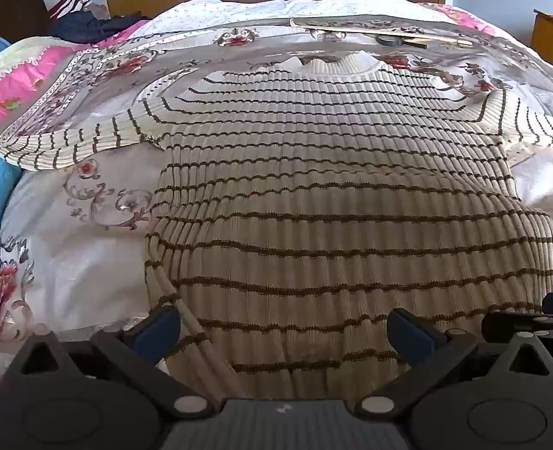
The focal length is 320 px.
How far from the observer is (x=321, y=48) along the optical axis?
58.5 centimetres

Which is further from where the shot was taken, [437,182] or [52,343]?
[437,182]

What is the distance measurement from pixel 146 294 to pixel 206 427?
0.167m

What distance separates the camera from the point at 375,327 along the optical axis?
175 millimetres

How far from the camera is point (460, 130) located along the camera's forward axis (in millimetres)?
329

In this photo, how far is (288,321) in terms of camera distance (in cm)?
18.6

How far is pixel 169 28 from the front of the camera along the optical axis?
0.858 m

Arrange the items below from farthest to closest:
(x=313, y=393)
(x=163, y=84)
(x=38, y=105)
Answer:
(x=38, y=105), (x=163, y=84), (x=313, y=393)

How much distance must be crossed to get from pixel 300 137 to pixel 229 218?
13.4cm

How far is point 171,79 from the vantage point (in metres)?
0.458

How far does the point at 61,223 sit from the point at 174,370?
0.668 feet

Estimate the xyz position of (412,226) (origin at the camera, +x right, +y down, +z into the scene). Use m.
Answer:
(0.100, 0.001, 0.219)

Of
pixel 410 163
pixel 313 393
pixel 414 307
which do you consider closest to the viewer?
pixel 313 393

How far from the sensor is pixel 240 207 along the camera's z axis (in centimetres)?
23.9

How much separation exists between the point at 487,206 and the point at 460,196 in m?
0.026

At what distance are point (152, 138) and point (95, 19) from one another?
3.235 feet

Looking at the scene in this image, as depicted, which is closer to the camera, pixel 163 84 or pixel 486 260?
pixel 486 260

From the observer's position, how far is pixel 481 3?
1.787 meters

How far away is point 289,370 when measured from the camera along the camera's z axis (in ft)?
0.542

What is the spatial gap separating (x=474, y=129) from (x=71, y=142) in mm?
515

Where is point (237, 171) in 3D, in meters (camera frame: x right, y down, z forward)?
(-0.034, -0.047, 0.279)

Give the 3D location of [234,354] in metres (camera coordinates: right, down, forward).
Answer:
(-0.025, 0.074, 0.171)

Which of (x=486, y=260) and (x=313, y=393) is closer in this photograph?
(x=313, y=393)
